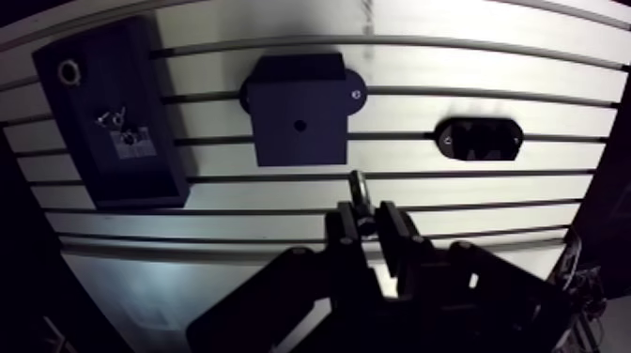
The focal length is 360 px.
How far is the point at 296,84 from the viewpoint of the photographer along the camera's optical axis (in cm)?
25.6

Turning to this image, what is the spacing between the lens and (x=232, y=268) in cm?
47.2

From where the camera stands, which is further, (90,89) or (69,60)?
(90,89)

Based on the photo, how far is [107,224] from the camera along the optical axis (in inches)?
17.84

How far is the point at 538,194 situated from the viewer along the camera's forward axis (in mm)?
395

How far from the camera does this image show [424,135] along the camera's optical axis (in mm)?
362

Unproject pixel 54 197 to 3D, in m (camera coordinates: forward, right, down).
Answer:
(0.429, -0.354, 0.025)

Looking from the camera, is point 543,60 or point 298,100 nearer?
point 298,100

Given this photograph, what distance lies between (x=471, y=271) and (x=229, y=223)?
355mm

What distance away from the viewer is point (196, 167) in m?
0.39

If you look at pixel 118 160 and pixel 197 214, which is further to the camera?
pixel 197 214

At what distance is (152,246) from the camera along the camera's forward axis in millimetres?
475

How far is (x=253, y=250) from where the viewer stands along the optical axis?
468 mm

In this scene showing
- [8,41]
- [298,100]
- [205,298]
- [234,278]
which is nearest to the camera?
[298,100]

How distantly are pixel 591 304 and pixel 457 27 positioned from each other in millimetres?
2542

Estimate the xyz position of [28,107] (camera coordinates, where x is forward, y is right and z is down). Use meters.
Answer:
(0.343, -0.335, -0.089)

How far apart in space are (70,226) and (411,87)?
501 mm

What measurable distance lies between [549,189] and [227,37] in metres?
0.42

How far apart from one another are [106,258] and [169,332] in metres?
0.21

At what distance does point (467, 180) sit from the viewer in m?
0.39

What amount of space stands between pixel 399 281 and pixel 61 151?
1.424ft

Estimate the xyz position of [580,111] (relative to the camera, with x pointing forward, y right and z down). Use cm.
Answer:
(32.1, 32.4, -8.0)

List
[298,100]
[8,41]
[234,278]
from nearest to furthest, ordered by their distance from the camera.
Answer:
[298,100], [8,41], [234,278]
